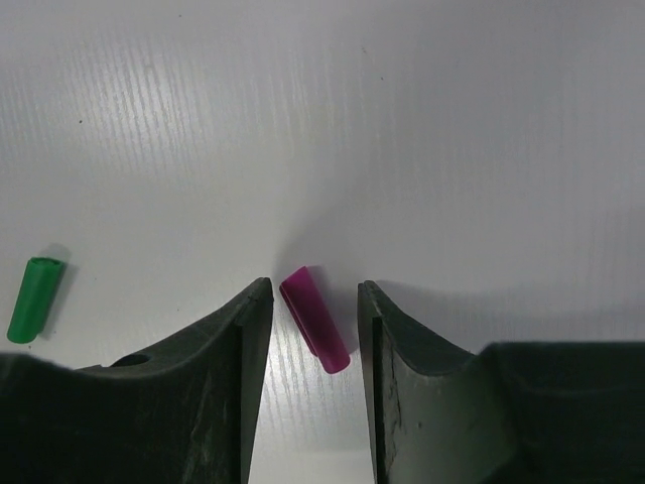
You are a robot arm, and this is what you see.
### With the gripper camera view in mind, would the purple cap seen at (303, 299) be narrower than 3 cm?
Yes

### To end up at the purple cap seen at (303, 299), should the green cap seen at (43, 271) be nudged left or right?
right

